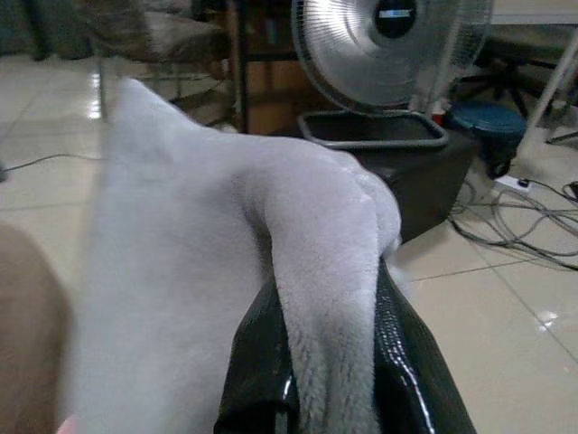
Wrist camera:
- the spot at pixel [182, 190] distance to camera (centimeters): 12.6
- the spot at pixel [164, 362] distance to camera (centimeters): 9.9
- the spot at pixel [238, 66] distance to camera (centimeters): 108.1
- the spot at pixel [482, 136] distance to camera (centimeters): 117.1
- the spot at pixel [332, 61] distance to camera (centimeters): 90.4
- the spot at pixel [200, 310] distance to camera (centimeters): 10.5
